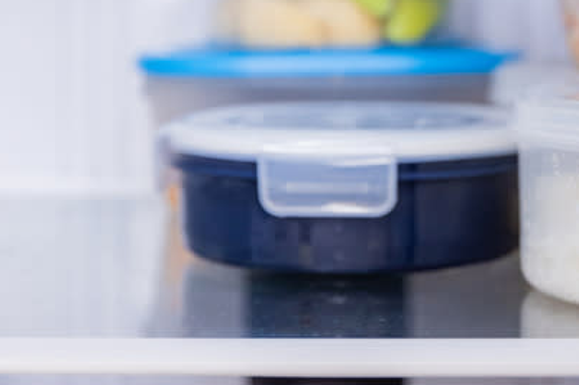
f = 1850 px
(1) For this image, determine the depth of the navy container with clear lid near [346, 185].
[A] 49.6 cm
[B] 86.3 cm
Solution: [B]
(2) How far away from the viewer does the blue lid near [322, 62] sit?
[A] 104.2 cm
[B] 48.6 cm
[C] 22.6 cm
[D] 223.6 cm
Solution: [A]
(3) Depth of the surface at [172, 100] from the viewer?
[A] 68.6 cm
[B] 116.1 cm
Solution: [B]
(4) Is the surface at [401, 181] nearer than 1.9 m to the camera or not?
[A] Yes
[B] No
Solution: [A]
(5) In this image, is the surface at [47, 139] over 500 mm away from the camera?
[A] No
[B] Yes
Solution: [B]
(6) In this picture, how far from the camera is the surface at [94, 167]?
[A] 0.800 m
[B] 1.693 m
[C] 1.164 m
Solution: [C]
